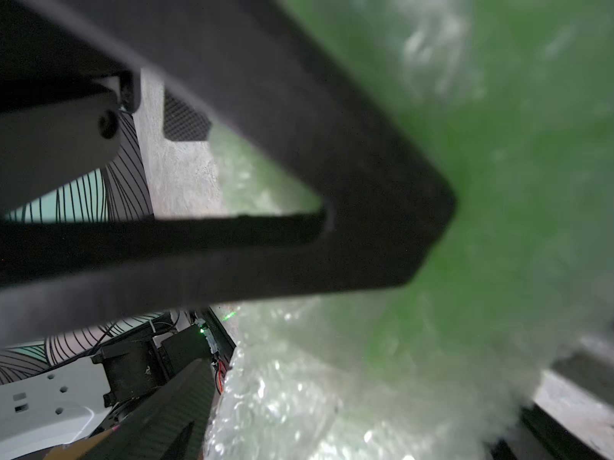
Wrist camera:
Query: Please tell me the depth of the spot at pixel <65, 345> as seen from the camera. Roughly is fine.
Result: 61 centimeters
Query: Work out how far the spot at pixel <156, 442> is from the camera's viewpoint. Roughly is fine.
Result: 8 centimeters
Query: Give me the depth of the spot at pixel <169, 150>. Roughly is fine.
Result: 35 centimeters
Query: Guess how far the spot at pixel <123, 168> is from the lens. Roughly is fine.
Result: 52 centimeters
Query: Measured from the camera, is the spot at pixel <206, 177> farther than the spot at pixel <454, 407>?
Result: Yes
